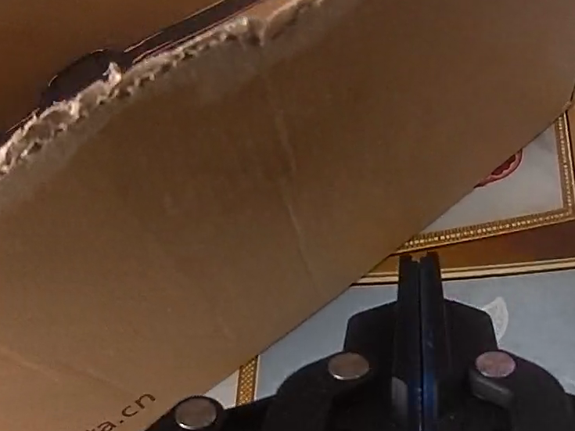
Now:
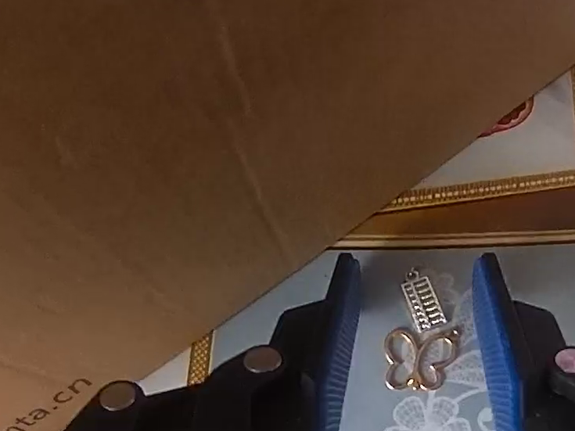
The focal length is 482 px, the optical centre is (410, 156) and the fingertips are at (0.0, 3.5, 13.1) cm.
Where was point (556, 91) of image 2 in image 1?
[542, 143]
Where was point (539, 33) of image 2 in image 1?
[519, 96]
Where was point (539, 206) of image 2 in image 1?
[529, 241]
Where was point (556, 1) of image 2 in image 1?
[531, 69]
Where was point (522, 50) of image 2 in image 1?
[508, 112]
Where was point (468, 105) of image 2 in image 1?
[465, 161]
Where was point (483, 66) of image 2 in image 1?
[472, 128]
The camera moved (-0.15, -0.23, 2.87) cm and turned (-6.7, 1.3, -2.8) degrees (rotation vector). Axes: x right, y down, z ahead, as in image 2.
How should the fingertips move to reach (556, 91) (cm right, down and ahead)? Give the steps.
Match in image 1: (542, 143)
Lens distortion: too large to triangulate
Depth by eye ≈ 17.0 cm
Right of the camera ≈ 5.4 cm
Down from the camera ≈ -2.4 cm
From the fingertips = (right, down, depth) - fingertips = (5.4, -2.4, 17.0) - (0.0, 3.5, 13.1) = (5.4, -5.9, 3.9) cm
Is that point where the fingertips would close? no
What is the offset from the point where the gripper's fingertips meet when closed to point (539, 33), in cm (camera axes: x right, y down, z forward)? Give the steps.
Match in image 1: (519, 96)
Lens distortion: too large to triangulate
Depth by eye ≈ 13.1 cm
Right of the camera ≈ 3.7 cm
Down from the camera ≈ -3.5 cm
From the fingertips = (right, down, depth) - fingertips = (3.7, -3.5, 13.1) - (0.0, 3.5, 13.1) = (3.7, -7.0, 0.0) cm
Is that point where the fingertips would close? no
